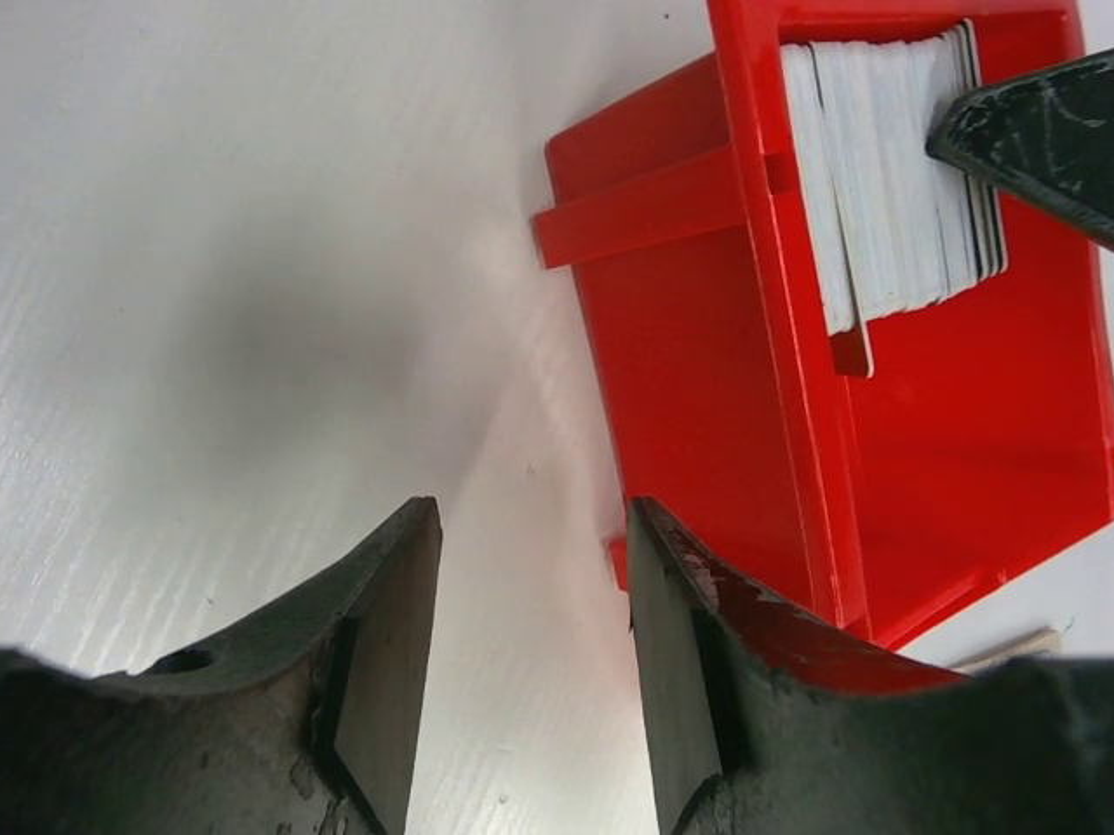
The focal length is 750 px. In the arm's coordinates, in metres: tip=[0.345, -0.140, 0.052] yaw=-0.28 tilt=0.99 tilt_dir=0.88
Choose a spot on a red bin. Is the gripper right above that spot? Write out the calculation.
Red bin: pixel (885, 487)
Where the gripper would land: (439, 494)
Error right in the picture ≈ 0.157 m
Error up in the picture ≈ -0.006 m
Picture right, in the arm's axes = (cos(yaw), sin(yaw)) = (cos(-0.28), sin(-0.28)) = (0.961, -0.276)
Picture up, in the arm's axes = (-sin(yaw), cos(yaw)) = (0.276, 0.961)
Move = error right * picture right + error up * picture up = 0.157 * (0.961, -0.276) + (-0.006) * (0.276, 0.961) = (0.149, -0.049) m
Goal = tip + move = (0.345, -0.140) + (0.149, -0.049) = (0.494, -0.189) m
Distance to move = sqrt(0.149^2 + (-0.049)^2) = 0.157 m
Lined up (within 0.02 m)? 0.157 >= 0.02, so no
